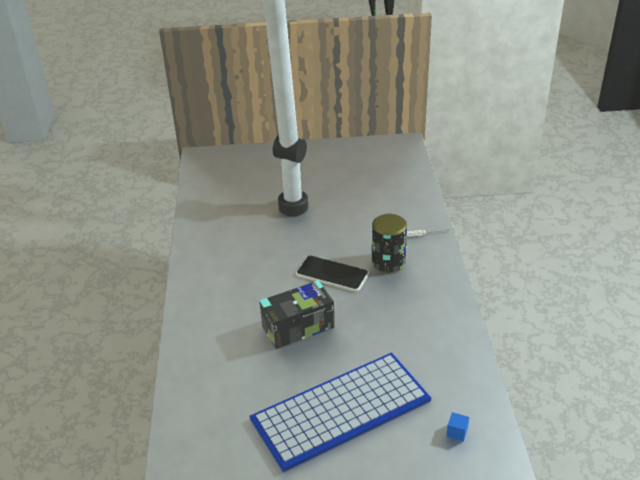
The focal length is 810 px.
Operator: Distance from camera to the cube near (457, 426): does it exceed 3 m?
Robot: No
Operator: Depth to the surface at (500, 106), please. (in metres)
Robot: Approx. 2.84 m
Operator: How far off is the can near (389, 243) from whoever took this picture (metres)?
Robot: Approx. 1.69 m
